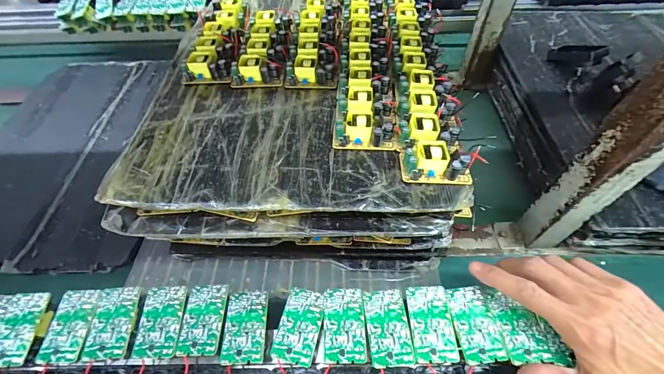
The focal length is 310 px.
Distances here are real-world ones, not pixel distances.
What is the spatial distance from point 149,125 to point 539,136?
20.04 inches

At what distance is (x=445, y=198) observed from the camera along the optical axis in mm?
282

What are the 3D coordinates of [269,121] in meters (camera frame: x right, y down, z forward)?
(-0.070, -0.073, 0.348)

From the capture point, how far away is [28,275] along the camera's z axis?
40.8cm

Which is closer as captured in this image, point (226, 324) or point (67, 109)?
point (226, 324)

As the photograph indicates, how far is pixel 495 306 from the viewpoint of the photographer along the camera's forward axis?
0.955ft

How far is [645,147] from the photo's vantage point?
252 mm

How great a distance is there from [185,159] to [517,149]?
491 millimetres

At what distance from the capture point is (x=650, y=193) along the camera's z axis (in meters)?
0.361

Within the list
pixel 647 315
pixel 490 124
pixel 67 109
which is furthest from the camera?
pixel 67 109

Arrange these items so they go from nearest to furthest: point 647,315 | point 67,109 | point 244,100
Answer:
point 647,315
point 244,100
point 67,109

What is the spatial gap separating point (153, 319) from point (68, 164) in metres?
0.366

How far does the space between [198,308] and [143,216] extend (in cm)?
10.8

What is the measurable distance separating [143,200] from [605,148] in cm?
42.8

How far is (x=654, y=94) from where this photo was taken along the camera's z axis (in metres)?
0.238

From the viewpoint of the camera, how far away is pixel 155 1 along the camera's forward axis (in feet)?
2.154

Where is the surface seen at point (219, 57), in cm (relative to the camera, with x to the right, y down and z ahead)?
(-14.2, -16.4, 39.3)

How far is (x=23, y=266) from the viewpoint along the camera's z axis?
1.355 ft

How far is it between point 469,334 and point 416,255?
0.360 ft

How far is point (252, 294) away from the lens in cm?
30.7

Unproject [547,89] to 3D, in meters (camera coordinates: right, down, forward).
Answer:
(0.330, -0.150, 0.478)
